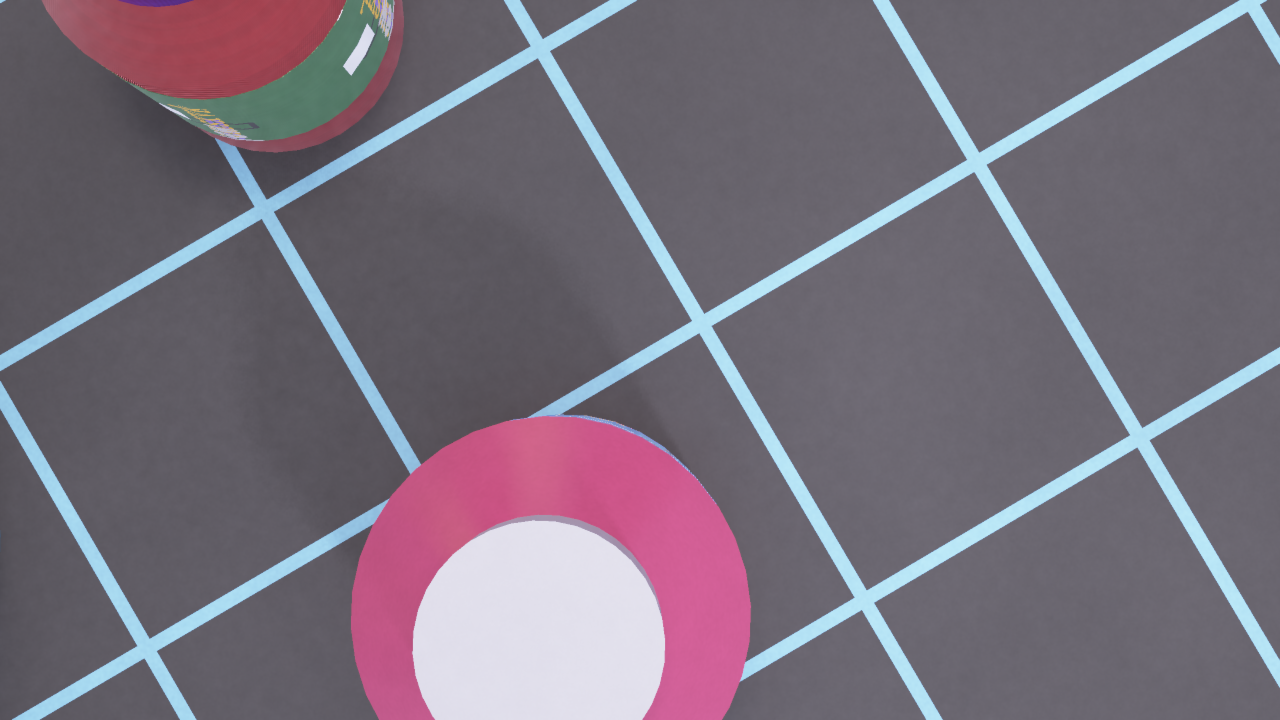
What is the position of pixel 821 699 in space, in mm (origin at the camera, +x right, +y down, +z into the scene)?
(32, 60, 340)

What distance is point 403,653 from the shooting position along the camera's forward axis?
0.819 feet

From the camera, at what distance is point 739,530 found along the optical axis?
1.116 ft

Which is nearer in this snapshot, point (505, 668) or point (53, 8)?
point (505, 668)

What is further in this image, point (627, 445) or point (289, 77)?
point (289, 77)

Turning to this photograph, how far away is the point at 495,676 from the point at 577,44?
0.148 metres

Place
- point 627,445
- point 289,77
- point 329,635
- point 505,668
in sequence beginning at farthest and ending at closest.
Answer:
point 329,635
point 289,77
point 627,445
point 505,668

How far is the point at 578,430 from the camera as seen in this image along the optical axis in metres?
0.261

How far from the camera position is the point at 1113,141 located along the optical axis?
0.342 m

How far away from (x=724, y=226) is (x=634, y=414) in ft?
0.121

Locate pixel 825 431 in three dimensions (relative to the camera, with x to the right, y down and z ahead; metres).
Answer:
(0.033, 0.013, 0.341)

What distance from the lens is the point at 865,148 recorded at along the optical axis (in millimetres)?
342

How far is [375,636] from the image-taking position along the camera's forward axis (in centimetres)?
25.6

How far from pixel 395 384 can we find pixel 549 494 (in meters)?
0.099

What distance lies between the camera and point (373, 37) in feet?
1.026

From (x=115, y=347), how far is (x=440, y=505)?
112mm

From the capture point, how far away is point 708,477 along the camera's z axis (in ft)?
1.117

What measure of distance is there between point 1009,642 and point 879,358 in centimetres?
5.5

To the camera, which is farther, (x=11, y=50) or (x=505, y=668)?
(x=11, y=50)

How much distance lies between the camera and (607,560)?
229mm

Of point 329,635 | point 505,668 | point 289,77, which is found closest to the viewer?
point 505,668

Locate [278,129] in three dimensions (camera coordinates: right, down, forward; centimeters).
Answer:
(-6.0, -3.8, 31.7)
